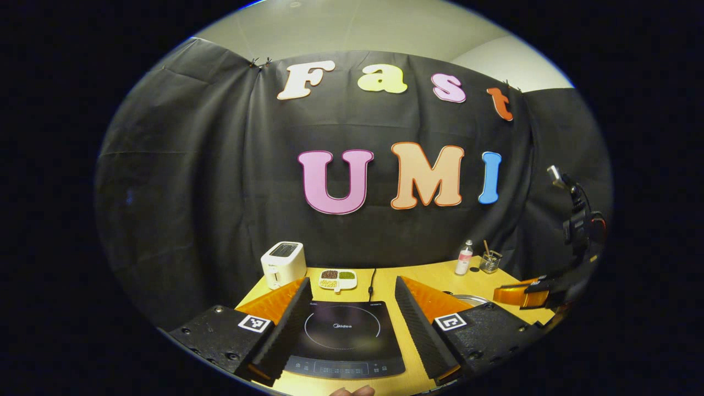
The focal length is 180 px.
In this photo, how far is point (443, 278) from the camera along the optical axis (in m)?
0.625

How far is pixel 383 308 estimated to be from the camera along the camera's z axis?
426mm

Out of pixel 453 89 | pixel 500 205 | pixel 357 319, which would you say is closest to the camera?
pixel 357 319

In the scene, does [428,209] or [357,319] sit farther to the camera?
[428,209]

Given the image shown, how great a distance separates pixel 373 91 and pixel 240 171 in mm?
751

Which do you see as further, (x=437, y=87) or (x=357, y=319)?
(x=437, y=87)

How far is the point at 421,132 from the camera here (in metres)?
0.658

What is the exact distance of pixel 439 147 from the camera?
66.0cm

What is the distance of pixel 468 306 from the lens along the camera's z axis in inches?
2.94

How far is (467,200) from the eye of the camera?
2.268ft

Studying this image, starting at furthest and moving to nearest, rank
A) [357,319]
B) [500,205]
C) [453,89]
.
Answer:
1. [500,205]
2. [453,89]
3. [357,319]

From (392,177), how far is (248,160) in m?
0.667

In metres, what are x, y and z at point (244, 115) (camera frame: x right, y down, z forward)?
(-0.558, -0.507, 0.674)

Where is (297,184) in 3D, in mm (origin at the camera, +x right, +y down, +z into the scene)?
(-233, -84, 716)

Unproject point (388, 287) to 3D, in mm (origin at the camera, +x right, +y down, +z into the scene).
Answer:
(139, 384, 611)

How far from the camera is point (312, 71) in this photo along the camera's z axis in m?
0.641

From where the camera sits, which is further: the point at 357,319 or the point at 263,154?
the point at 263,154

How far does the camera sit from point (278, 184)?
71.9 centimetres

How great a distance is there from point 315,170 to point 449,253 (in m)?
0.775

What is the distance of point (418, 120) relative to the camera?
652 millimetres

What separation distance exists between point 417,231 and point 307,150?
24.23 inches

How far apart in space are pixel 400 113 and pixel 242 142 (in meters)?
0.759

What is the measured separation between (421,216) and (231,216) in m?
0.851
